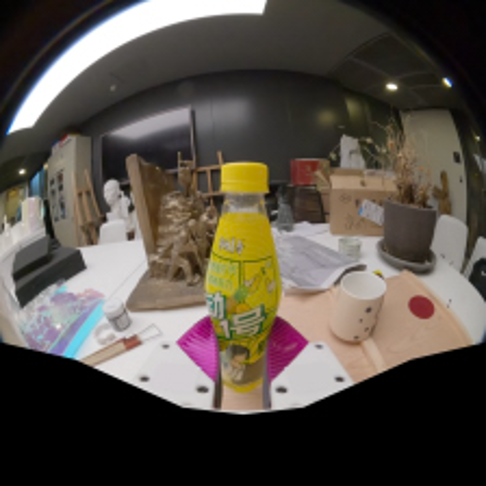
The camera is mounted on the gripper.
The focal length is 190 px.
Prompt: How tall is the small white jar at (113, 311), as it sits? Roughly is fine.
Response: 0.06 m

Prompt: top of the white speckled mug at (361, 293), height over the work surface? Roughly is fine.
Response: 0.11 m

